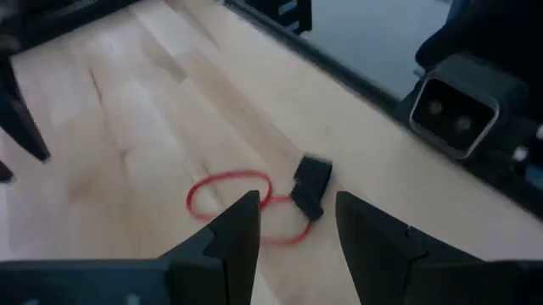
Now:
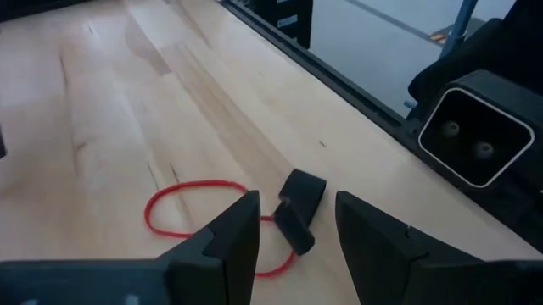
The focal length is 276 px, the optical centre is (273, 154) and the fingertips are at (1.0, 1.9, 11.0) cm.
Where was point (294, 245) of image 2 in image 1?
[310, 217]
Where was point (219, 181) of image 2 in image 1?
[242, 171]
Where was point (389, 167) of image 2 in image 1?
[387, 144]
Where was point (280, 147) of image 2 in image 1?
[291, 136]
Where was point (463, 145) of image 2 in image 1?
[449, 119]
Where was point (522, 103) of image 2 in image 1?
[488, 85]
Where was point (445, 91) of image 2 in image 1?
[426, 77]
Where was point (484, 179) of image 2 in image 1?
[465, 150]
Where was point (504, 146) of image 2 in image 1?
[477, 121]
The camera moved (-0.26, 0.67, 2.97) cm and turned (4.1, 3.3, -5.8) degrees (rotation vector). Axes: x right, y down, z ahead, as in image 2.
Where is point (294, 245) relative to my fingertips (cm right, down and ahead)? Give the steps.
Same point in image 1: (310, 217)
Lens distortion: small
Corrected for the turn = (310, 217) rotated by (-4.1, -3.3, 5.8) degrees = (287, 240)
Disparity in x = 287 - 294 = -7 px, too small to triangulate
Depth ≈ 11.7 cm
Right of the camera = (x - centre x) × depth / focal length = (294 - 273) × 11.7 / 276 = 0.9 cm
Down from the camera = (y - centre y) × depth / focal length = (245 - 154) × 11.7 / 276 = 3.9 cm
Offset = (right, down, depth) - fingertips = (0.9, 3.9, 11.7) - (1.0, 1.9, 11.0) = (-0.1, 2.0, 0.7) cm
Between the fingers? no
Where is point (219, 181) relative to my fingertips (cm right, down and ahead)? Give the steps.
Same point in image 1: (242, 171)
Lens distortion: small
Corrected for the turn = (242, 171) rotated by (-4.1, -3.3, 5.8) degrees = (223, 187)
Disparity in y = 187 - 181 = 6 px, too small to triangulate
Depth ≈ 16.4 cm
Right of the camera = (x - centre x) × depth / focal length = (219 - 273) × 16.4 / 276 = -3.2 cm
Down from the camera = (y - centre y) × depth / focal length = (181 - 154) × 16.4 / 276 = 1.6 cm
Offset = (right, down, depth) - fingertips = (-3.2, 1.6, 16.4) - (1.0, 1.9, 11.0) = (-4.2, -0.3, 5.4) cm
Between the fingers? no
